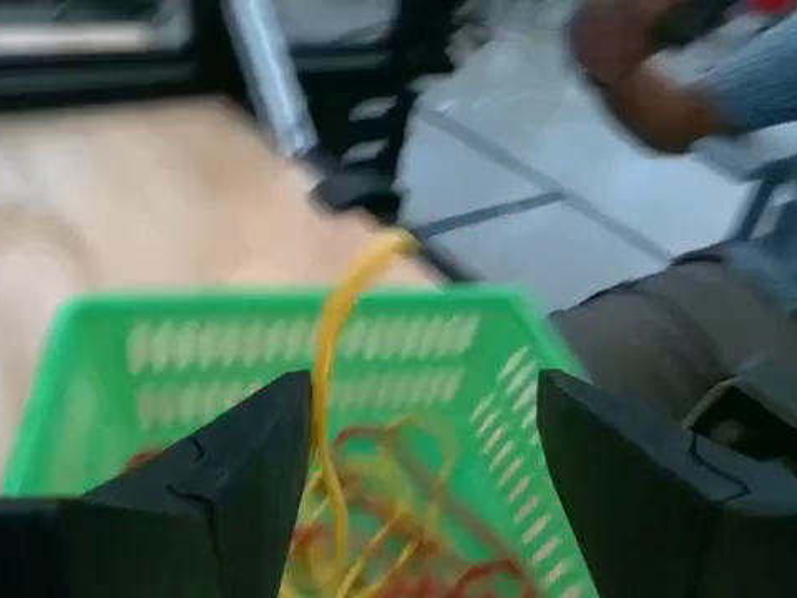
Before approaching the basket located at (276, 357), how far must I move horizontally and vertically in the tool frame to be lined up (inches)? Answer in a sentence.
Move the gripper 1.8 in to the left and 1.0 in down.

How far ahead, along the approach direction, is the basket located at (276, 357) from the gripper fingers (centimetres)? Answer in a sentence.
Along where the gripper points, the separation between its tips and the basket located at (276, 357) is 7.3 cm.

